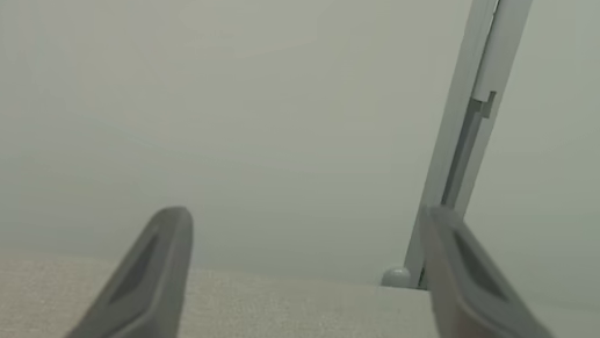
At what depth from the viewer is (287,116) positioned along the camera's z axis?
27.57 inches

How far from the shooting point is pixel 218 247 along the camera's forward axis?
2.464ft

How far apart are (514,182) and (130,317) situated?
75.0 cm

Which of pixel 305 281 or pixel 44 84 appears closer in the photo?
pixel 305 281

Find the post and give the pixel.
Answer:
(503, 19)

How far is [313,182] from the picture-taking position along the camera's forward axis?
73.2cm

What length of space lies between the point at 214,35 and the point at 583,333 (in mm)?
485

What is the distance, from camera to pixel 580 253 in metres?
0.801

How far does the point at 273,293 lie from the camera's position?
1.452 feet

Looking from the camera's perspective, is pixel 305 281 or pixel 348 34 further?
pixel 348 34

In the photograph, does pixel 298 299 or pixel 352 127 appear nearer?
pixel 298 299

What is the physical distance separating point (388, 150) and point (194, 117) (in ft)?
0.804

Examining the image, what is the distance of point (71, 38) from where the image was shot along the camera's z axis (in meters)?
0.650

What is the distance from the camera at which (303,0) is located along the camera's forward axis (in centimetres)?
65.7

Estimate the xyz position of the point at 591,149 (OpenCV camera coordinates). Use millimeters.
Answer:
(389, -26, 749)

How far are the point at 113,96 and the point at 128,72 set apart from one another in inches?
1.37

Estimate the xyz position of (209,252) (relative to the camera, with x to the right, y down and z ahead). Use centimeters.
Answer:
(-11.9, 11.0, 74.8)

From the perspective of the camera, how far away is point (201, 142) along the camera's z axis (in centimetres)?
70.2
